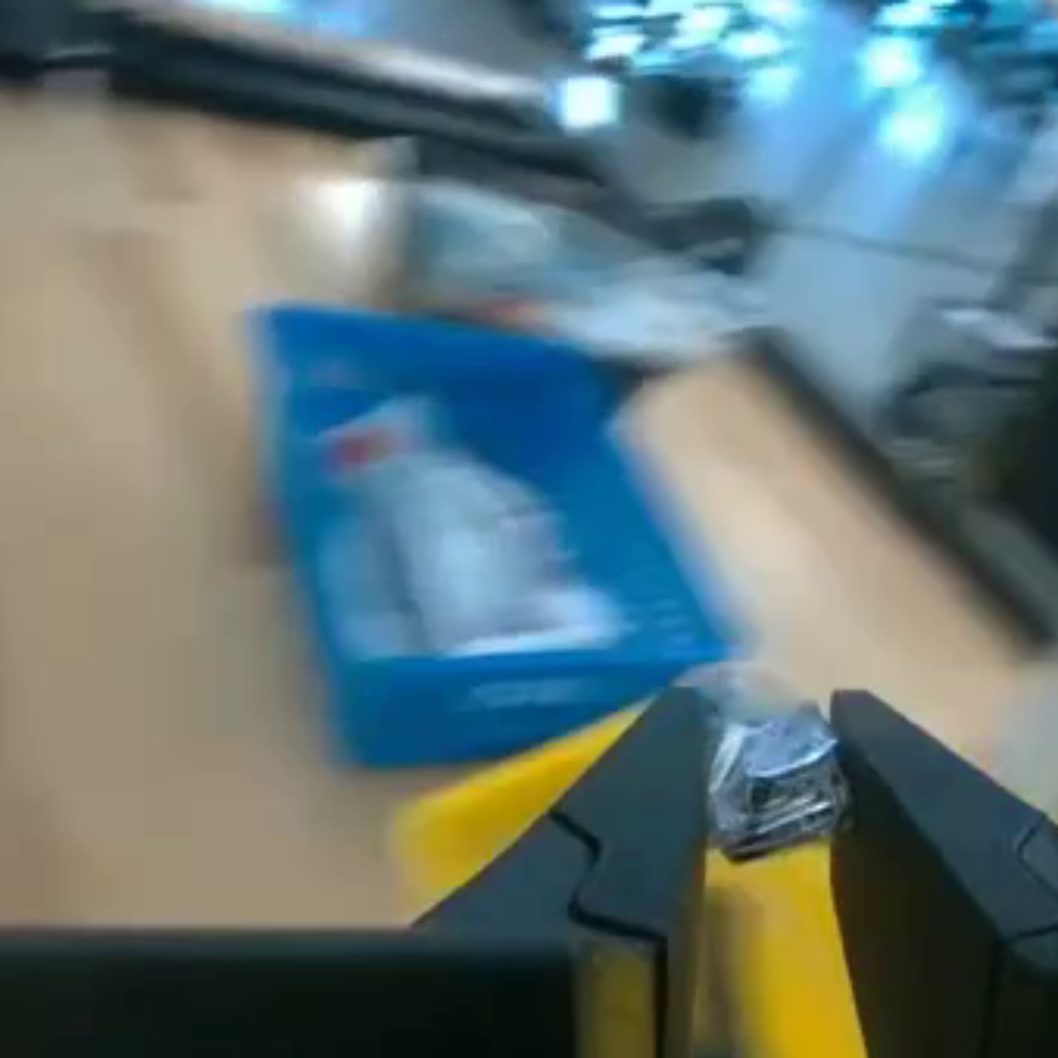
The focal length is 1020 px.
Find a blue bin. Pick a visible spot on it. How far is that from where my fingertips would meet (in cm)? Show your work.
Where the fingertips would meet: pixel (783, 729), depth: about 10.9 cm
Blue bin: pixel (426, 706), depth: about 24.1 cm
Ahead = object depth - fingertip depth = 24.1 - 10.9 = 13.2 cm
Right of the fingertips: about -7.2 cm
Down from the fingertips: about 1.7 cm
Straight-line distance = sqrt(ahead^2 + right^2 + down^2) = sqrt(13.2^2 + (-7.2)^2 + 1.7^2) = 15.1 cm
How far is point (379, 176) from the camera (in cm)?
55.7
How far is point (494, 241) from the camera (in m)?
0.419
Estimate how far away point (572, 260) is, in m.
0.409
